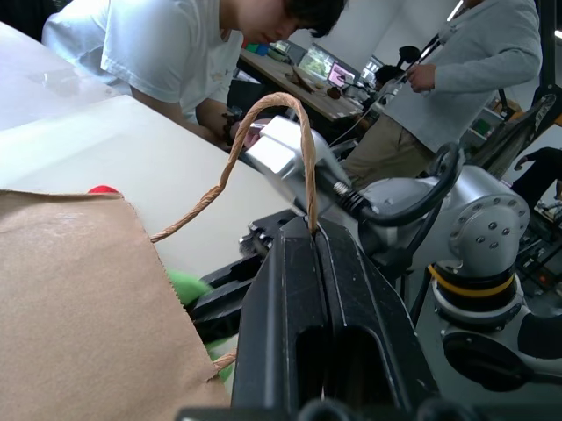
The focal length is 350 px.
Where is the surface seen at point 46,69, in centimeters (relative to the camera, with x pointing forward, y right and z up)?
(51.5, -36.1, 21.9)

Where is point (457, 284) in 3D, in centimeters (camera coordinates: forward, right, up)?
(26.2, 13.4, -5.5)

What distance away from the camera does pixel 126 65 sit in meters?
0.675

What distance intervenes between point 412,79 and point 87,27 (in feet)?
2.901

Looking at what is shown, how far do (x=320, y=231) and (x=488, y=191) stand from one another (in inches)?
7.00

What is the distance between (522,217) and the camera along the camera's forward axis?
0.221 metres

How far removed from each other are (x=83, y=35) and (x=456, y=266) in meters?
0.785

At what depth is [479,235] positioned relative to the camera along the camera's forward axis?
0.223 metres

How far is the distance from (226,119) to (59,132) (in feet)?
1.585

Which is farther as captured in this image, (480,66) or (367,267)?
(480,66)

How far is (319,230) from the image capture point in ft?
0.271

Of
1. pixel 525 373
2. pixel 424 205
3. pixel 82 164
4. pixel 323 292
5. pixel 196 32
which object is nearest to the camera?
pixel 323 292

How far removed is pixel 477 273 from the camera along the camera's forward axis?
245mm

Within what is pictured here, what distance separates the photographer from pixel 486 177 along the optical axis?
22.5 cm

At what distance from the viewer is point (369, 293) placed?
0.211 feet

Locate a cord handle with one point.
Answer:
[308, 158]

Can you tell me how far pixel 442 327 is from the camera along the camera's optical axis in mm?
289

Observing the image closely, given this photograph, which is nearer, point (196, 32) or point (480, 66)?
point (196, 32)
